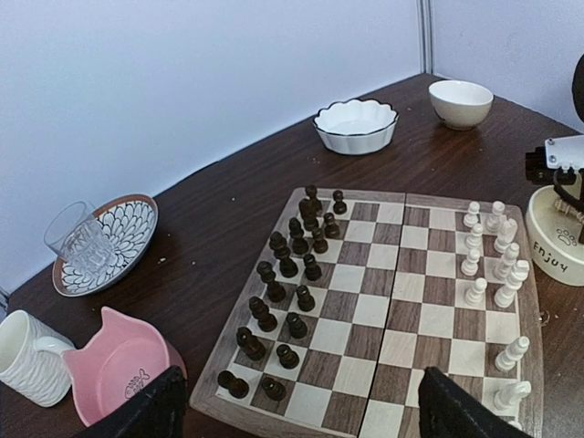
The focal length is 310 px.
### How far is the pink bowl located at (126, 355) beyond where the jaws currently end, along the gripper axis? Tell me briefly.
That'd be 13.5 cm.

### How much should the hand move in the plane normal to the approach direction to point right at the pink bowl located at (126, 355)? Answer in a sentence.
It's 19.5 cm left and 15.8 cm down in the gripper's frame.

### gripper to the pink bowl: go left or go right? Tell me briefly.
Left, judging by the image.

